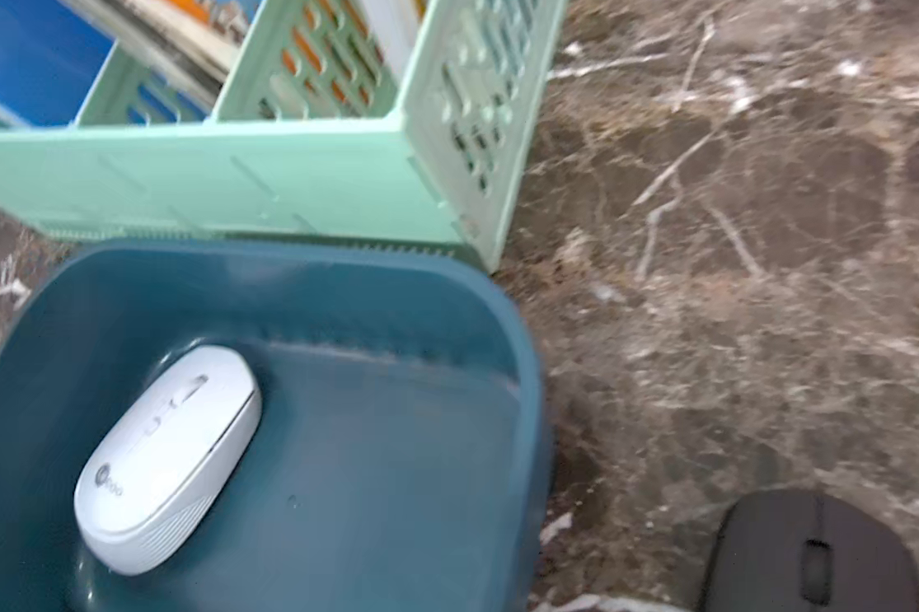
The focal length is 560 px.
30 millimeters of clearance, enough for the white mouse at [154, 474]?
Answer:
no
